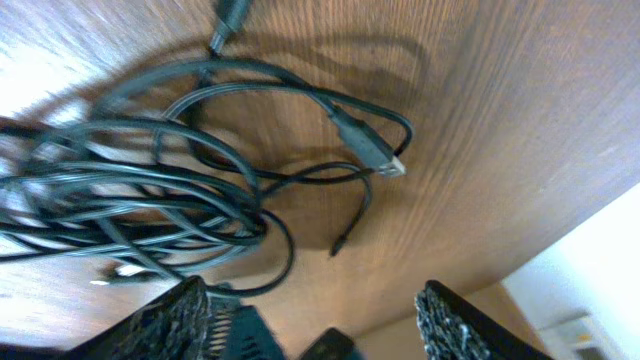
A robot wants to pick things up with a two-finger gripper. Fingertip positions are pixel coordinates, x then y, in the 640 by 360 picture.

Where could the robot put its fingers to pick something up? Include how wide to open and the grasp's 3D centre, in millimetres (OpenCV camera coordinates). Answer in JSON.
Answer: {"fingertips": [[322, 150], [375, 94]], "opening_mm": 38, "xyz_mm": [12, -26, 151]}

